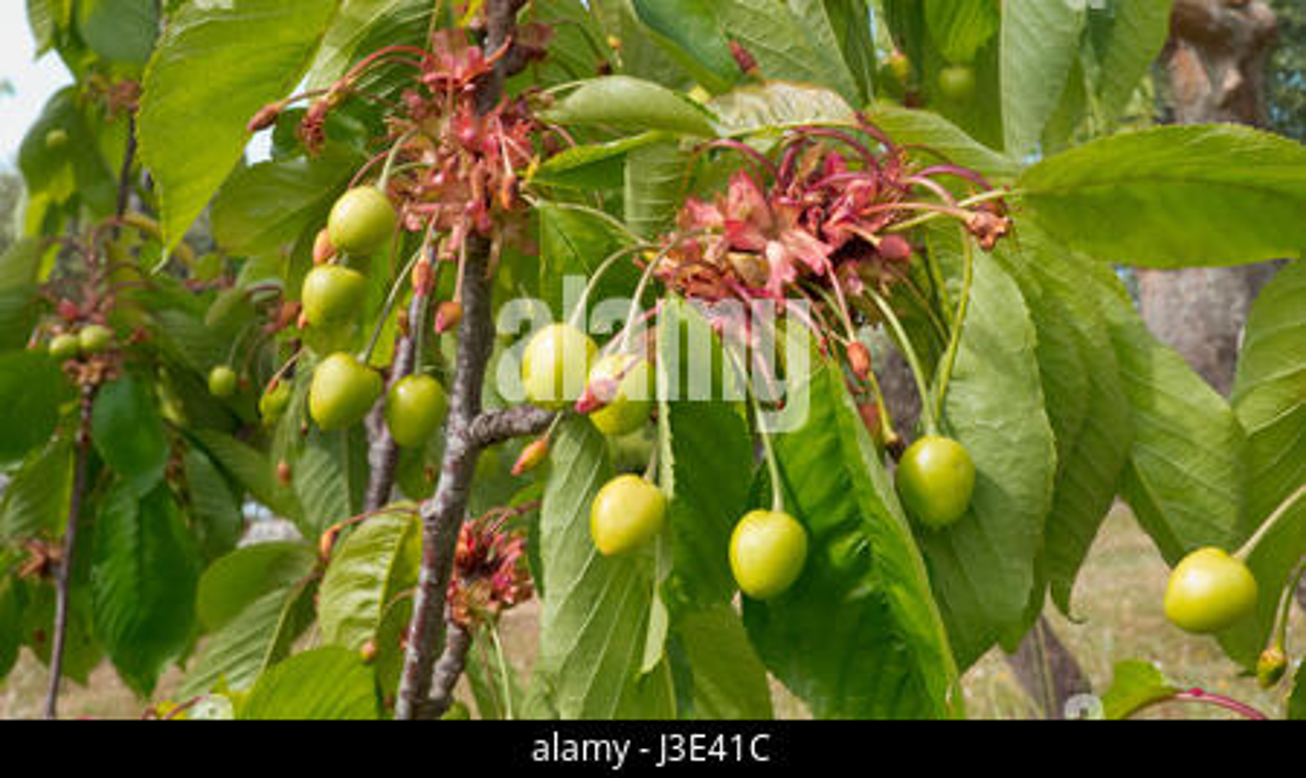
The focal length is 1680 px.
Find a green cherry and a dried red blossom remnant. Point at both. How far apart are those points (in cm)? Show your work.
Green cherry: at (935, 480), depth ≈ 24.6 cm
Dried red blossom remnant: at (816, 227), depth ≈ 26.5 cm
Offset across the image ≈ 4.2 cm
Depth offset = 26.5 - 24.6 = 1.9 cm
Distance = √(offset across the image² + depth offset²) = √(4.2² + 1.9²) = 4.6 cm
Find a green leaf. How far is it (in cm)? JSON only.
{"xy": [1002, 468], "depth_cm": 25.3}
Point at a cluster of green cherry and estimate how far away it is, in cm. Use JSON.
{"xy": [631, 494], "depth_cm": 24.3}
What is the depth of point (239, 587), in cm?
44.2
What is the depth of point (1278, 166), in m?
0.243
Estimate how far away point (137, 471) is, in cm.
48.8
